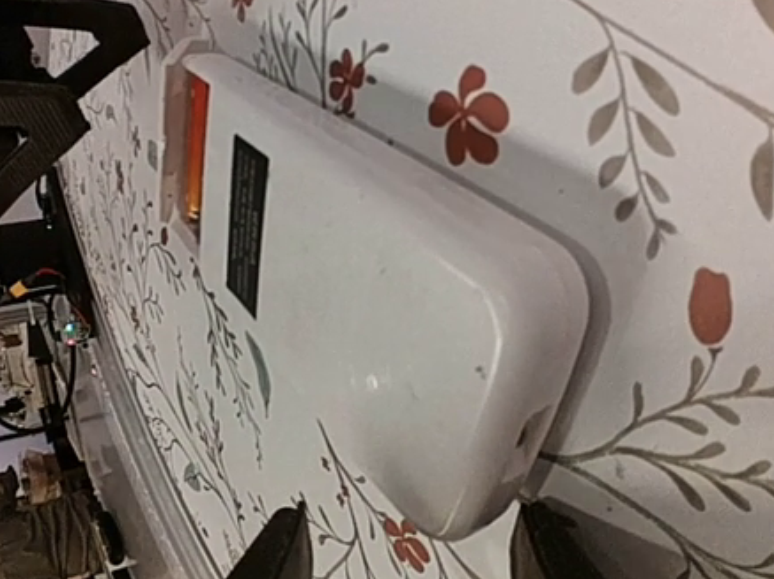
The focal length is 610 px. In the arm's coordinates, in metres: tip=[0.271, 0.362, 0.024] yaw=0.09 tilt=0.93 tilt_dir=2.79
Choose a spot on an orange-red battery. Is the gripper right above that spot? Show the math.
Orange-red battery: at (193, 146)
Going straight down, the gripper lands at: (410, 533)
Gap right in the picture ≈ -0.084 m
Gap up in the picture ≈ 0.069 m
Picture right, in the arm's axes = (cos(yaw), sin(yaw)) = (cos(0.09), sin(0.09)) = (0.996, 0.090)
Picture up, in the arm's axes = (-sin(yaw), cos(yaw)) = (-0.090, 0.996)
Move = gap right × picture right + gap up × picture up = -0.084 × (0.996, 0.090) + 0.069 × (-0.090, 0.996) = (-0.090, 0.061) m
New position = tip + move = (0.271, 0.362) + (-0.090, 0.061) = (0.181, 0.423) m
Distance to move = √((-0.090)² + 0.061²) = 0.109 m
Lined up (within 0.02 m)? 0.109 ≥ 0.02, so no
